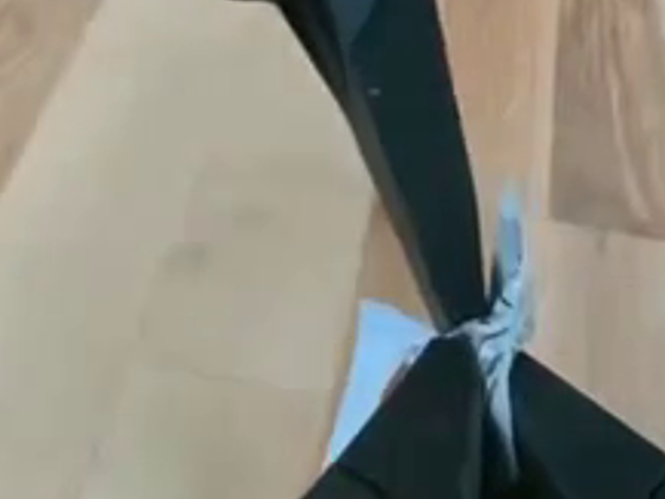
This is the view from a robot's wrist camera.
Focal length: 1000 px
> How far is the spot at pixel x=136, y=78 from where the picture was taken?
266 mm.
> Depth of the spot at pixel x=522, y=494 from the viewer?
81 mm.
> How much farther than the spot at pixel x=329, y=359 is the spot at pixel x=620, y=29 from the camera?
74 mm.
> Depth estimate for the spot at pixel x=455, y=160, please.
113 mm.
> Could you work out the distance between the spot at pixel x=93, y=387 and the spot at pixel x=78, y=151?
67 mm.
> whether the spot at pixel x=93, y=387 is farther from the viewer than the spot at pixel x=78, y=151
Nope.
